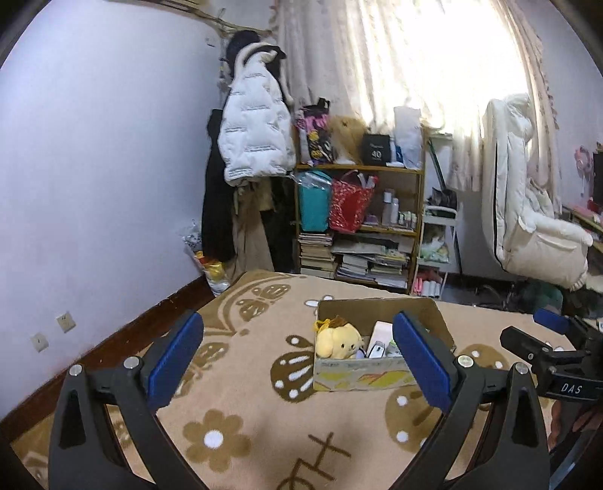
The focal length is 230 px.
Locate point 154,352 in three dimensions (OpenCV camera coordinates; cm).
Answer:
(-5.4, 4.0, 6.9)

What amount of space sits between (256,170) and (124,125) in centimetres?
74.8

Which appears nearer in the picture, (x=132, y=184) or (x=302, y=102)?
(x=132, y=184)

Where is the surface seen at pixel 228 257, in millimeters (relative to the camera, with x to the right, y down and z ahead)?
(-396, 63, 1285)

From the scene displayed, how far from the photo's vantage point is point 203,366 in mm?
409

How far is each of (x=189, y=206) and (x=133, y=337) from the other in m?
0.83

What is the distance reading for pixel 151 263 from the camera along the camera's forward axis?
3.563 ft

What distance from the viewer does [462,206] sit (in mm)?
1149

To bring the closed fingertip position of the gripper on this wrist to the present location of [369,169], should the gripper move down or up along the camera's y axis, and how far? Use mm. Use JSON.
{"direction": "up", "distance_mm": 417}

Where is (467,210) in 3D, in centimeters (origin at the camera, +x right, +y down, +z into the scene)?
(104.1, -22.1, 114.1)

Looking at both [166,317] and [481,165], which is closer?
[481,165]

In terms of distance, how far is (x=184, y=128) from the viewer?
1115 millimetres

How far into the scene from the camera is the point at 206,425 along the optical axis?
282 millimetres

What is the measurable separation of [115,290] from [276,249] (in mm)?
978

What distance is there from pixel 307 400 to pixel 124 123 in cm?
131.5

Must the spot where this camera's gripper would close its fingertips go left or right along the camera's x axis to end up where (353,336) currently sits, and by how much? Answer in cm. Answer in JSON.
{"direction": "right", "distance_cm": 9.0}

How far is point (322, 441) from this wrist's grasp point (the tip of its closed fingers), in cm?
30.5

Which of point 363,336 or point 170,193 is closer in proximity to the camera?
point 363,336

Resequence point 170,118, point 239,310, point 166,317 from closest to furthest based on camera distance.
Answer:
point 239,310, point 170,118, point 166,317

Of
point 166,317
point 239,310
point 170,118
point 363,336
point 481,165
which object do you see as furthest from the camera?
point 166,317

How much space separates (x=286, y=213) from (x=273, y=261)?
30.8 centimetres

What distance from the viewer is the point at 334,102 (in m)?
1.16

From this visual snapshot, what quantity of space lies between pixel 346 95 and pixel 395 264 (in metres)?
1.02

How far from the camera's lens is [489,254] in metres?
1.15

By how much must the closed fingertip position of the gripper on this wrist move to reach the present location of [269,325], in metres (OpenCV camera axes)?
(-0.069, 0.154, 0.400)

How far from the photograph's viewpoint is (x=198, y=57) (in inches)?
40.73

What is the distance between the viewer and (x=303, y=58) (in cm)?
109.1
